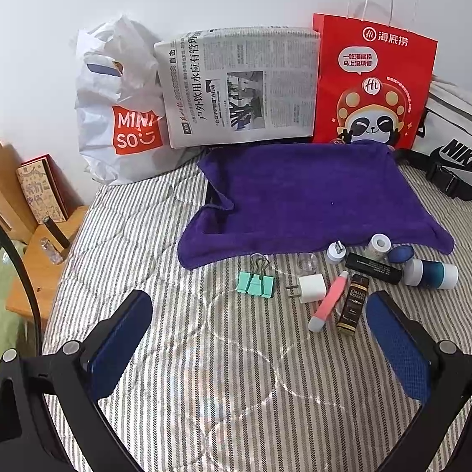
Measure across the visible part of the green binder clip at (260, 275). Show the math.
Actual size ≈ 4.1 cm
Opposite edges: (239, 272), (273, 277)
Size in the image = √((273 − 239)² + (277 − 272)²) = 34 px
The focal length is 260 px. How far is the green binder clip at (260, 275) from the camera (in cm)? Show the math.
Distance = focal length × actual size ÷ size in the image = 260 × 4.1 ÷ 34 = 31.4 cm
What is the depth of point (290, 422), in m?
0.195
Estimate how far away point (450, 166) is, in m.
0.427
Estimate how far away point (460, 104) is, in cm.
34.9
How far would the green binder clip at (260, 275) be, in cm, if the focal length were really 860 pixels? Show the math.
Distance = focal length × actual size ÷ size in the image = 860 × 4.1 ÷ 34 = 103.7 cm
